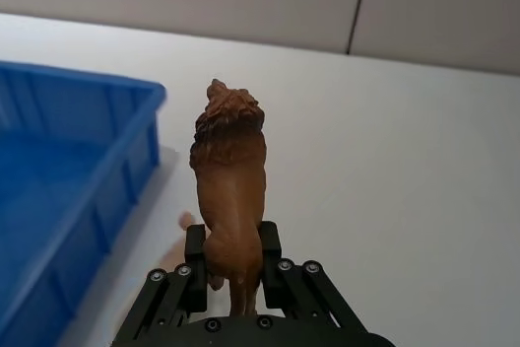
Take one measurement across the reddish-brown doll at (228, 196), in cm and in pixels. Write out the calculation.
True span ≈ 2.8 cm
Edges: (197, 196), (264, 198)
Span in the image = √((264 − 197)² + (198 − 196)²) = 67 px
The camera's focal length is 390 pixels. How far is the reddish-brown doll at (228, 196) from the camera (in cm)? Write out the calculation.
Distance = focal length × true span / span in the image = 390 × 2.8 / 67 = 16.3 cm
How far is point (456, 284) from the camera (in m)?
0.261
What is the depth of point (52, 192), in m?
0.314
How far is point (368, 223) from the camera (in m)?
0.301
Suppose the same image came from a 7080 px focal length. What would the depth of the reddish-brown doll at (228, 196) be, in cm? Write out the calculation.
Distance = focal length × true span / span in the image = 7080 × 2.8 / 67 = 295.9 cm
